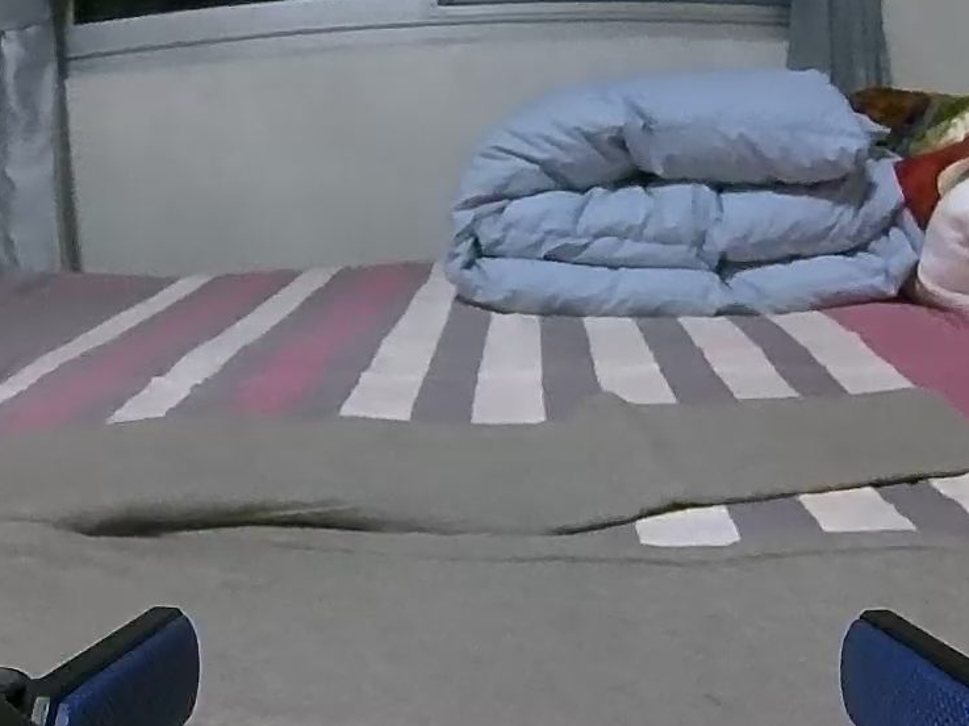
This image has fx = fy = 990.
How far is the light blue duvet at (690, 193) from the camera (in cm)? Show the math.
Actual span ≈ 51.6 cm
Edges: (458, 202), (897, 186)
Span in pixels = √((897 − 458)² + (202 − 186)²) = 439 px
Distance from the camera = focal length × actual span ÷ span in pixels = 990 × 51.6 ÷ 439 = 116.4 cm
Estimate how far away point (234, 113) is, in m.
1.93
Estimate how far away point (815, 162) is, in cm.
105.1
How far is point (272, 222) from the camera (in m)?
1.98
